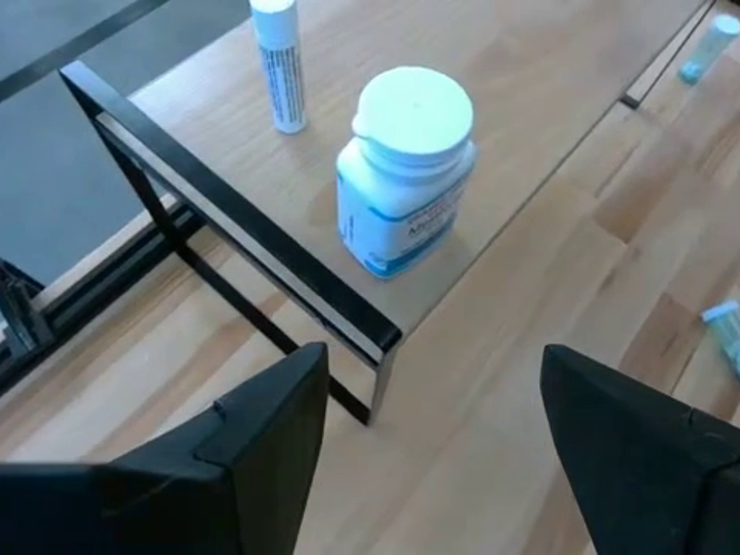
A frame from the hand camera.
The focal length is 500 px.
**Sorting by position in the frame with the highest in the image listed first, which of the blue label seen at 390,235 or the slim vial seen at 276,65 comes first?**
the slim vial

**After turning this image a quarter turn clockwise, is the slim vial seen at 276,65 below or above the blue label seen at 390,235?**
above

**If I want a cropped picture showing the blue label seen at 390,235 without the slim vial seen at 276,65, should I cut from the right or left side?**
left

